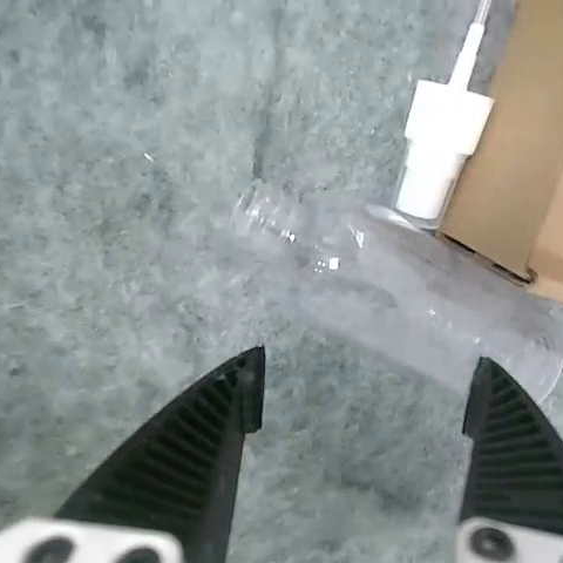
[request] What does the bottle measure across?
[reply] It's about 4.8 centimeters across.
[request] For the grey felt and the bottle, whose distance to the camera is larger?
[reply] The bottle is the more distant one.
